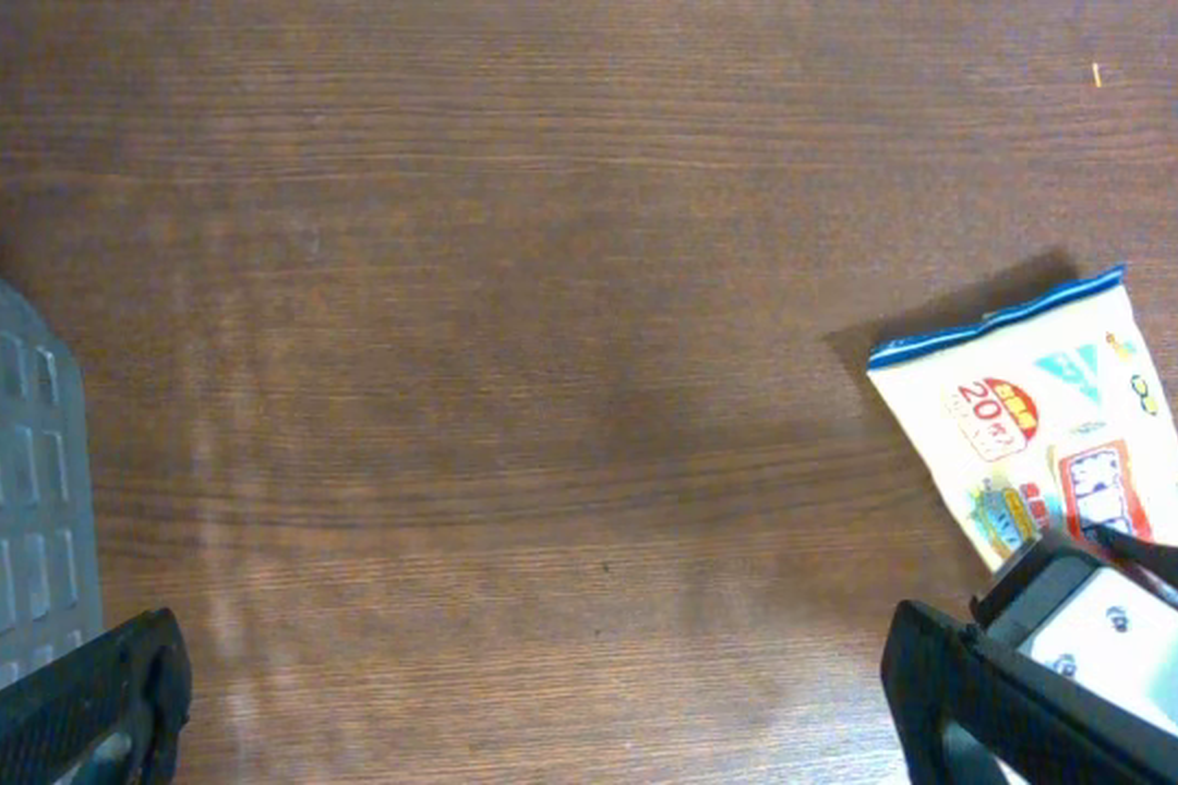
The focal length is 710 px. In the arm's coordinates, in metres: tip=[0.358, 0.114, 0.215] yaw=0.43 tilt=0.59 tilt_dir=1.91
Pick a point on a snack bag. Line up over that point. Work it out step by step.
Snack bag: pixel (1022, 393)
Spot straight below the gripper: (505, 535)
Gap right in the picture ≈ 0.227 m
Gap up in the picture ≈ 0.066 m
Picture right, in the arm's axes = (cos(yaw), sin(yaw)) = (cos(0.43), sin(0.43)) = (0.909, 0.417)
Picture up, in the arm's axes = (-sin(yaw), cos(yaw)) = (-0.417, 0.909)
Move = gap right · picture right + gap up · picture up = 0.227 · (0.909, 0.417) + 0.066 · (-0.417, 0.909) = (0.179, 0.155) m
Goal = tip + move = (0.358, 0.114) + (0.179, 0.155) = (0.537, 0.269) m
Distance to move = √(0.179² + 0.155²) = 0.237 m
Already lined up (within 0.02 m)? 0.237 ≥ 0.02, so no
